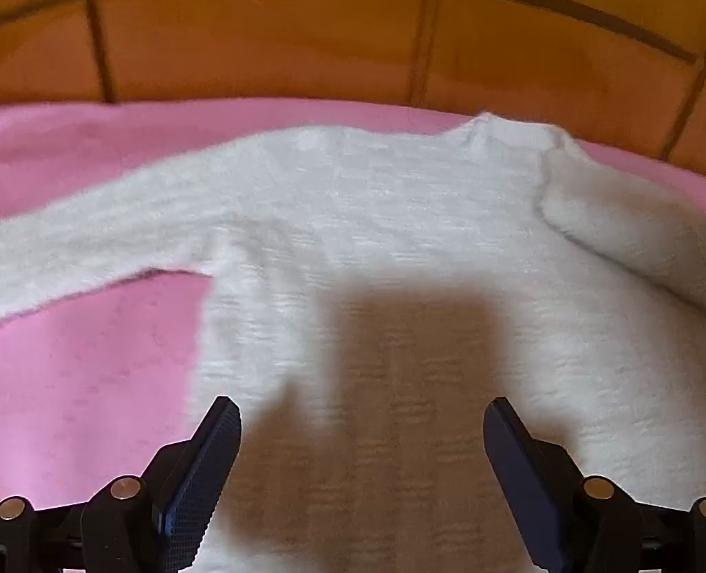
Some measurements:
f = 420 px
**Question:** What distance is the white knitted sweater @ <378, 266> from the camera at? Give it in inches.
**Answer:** 9.4 inches

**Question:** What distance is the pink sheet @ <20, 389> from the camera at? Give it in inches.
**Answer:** 6.9 inches

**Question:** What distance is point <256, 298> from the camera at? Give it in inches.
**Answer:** 8.5 inches

